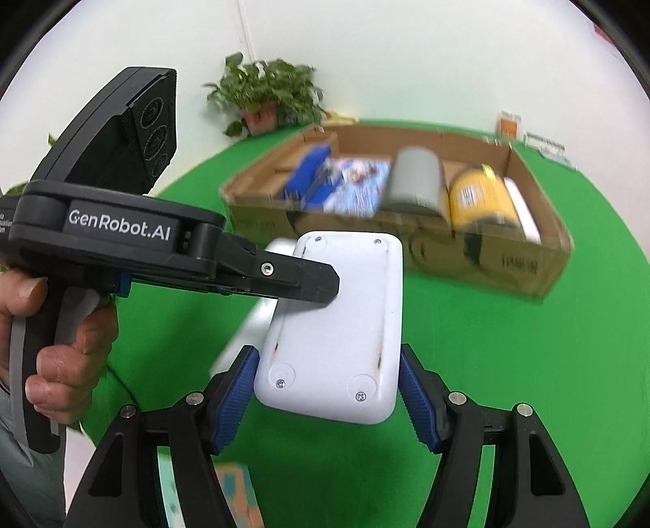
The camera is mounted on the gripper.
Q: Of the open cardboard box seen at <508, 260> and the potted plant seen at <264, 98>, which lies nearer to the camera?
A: the open cardboard box
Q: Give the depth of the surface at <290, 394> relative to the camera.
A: 10.2 cm
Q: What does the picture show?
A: A black gripper holds a white, rounded rectangular object over a green surface, with a cardboard box of assorted items behind it.
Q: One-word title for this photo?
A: Grasp
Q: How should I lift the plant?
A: Hold it by its pot rather than by the leaves.
